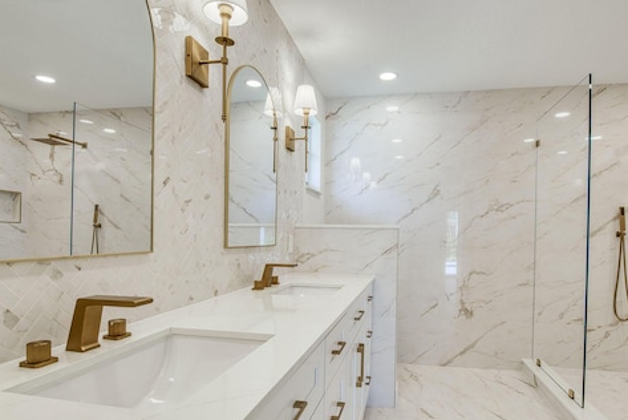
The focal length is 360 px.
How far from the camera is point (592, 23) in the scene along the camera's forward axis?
2229 mm

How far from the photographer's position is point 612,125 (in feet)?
9.98

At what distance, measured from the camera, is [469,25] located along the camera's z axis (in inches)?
91.8

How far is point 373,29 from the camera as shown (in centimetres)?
243

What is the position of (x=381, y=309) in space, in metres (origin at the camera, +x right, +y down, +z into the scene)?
(0.48, 0.70, 2.48)

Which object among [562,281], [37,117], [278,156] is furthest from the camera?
[562,281]

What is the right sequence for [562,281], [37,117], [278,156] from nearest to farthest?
[37,117]
[278,156]
[562,281]

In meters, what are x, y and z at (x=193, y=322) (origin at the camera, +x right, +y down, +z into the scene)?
(-0.37, 0.35, 1.12)

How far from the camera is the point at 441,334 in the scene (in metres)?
3.21

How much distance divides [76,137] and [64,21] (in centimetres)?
26

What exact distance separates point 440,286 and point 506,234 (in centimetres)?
75

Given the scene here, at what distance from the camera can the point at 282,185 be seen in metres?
2.43

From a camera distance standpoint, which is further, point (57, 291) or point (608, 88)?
point (608, 88)

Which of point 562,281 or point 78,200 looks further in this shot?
point 562,281

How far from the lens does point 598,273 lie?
117 inches

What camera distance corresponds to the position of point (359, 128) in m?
3.55

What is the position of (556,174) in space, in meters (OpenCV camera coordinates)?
(2.05, -0.29, 2.95)

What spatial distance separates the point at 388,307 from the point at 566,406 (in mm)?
1316

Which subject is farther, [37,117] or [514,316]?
[514,316]

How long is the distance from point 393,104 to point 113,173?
2.94m

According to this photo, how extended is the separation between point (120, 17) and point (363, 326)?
1676mm

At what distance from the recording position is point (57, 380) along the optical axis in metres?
0.73

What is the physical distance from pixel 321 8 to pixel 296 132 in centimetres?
82
